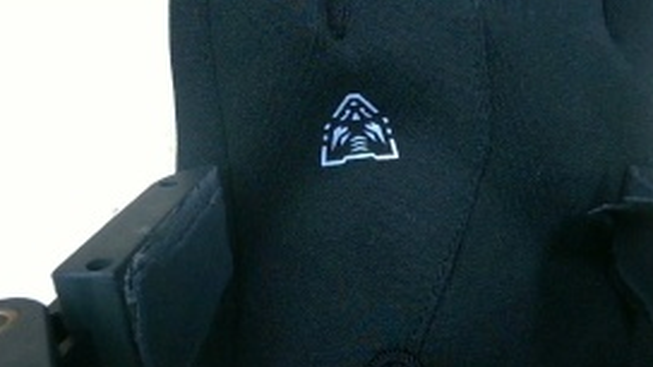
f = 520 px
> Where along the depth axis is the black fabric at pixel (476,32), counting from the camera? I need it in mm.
102 millimetres
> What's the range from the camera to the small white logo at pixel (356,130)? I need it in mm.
99 millimetres
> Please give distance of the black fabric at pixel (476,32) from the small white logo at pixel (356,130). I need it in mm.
31 millimetres
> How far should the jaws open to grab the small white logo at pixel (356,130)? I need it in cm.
1.3 centimetres
